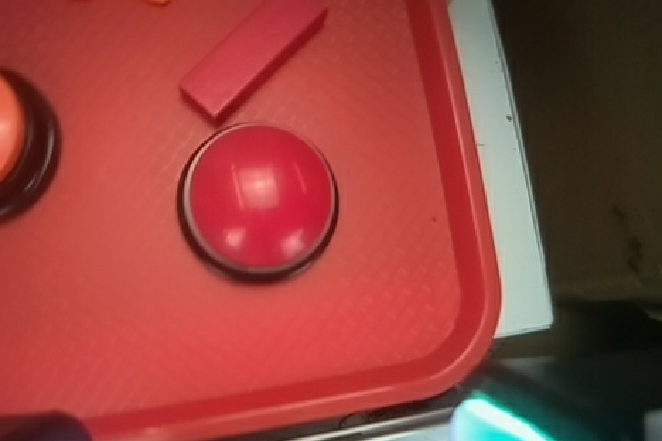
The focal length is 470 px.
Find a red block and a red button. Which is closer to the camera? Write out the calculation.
Red block: at (242, 61), depth: about 25.4 cm
Red button: at (259, 188), depth: about 23.0 cm
Comparison: 23.0 < 25.4
Answer: red button
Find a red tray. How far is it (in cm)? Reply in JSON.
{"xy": [79, 308], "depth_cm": 25.5}
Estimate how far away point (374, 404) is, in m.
0.25
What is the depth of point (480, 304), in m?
0.26
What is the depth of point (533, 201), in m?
0.28
